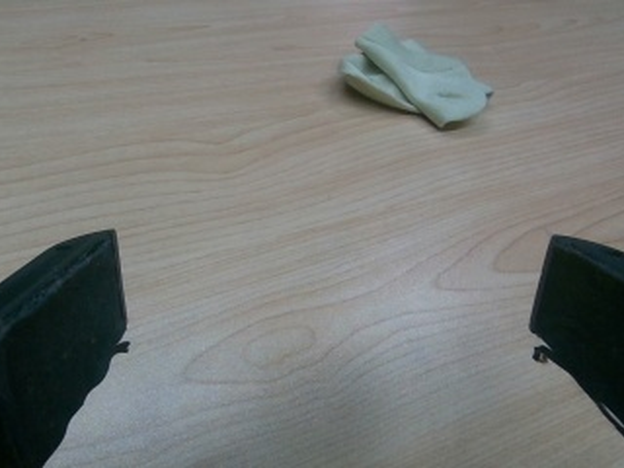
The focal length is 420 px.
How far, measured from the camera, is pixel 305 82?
27.7 cm

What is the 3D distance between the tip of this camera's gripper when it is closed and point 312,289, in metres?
0.047

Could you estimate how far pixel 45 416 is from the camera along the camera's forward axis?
0.061m

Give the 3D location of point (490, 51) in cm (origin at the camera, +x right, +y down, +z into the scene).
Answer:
(14.2, -14.5, 34.4)

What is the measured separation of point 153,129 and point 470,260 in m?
0.171

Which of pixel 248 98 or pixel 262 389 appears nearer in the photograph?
pixel 262 389

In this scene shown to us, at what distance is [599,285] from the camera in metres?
0.077

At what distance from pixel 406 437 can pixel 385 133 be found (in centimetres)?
16.6

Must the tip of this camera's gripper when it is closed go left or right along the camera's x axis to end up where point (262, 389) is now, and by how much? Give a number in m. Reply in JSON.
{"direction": "left", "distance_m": 0.019}

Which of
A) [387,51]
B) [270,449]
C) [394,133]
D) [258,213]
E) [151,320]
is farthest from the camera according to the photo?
[387,51]

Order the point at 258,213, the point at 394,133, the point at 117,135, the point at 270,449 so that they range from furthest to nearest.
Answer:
the point at 394,133
the point at 117,135
the point at 258,213
the point at 270,449

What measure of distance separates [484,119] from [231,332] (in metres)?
0.206

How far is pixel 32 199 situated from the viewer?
0.581 ft

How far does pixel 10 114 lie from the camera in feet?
0.726

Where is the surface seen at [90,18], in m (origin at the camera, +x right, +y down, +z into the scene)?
(-0.176, -0.172, 0.326)

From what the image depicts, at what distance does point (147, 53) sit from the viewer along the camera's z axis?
0.289 metres

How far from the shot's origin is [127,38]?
12.02 inches

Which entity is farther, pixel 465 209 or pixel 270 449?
pixel 465 209

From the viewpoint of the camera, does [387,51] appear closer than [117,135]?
No

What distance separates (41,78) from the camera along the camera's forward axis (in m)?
0.251

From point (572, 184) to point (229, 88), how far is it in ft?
0.658

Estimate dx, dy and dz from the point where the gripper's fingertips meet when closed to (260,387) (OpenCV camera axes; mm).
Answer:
(-19, 40, 17)

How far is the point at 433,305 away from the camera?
0.524ft

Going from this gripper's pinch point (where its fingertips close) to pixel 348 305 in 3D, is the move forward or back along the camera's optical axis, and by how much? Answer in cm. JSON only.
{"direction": "forward", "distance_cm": 4.2}

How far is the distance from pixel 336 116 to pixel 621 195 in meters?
0.153

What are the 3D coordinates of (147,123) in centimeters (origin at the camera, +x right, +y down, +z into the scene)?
(-9.0, -6.0, 22.6)

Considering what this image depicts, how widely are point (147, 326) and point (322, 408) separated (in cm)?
6.4
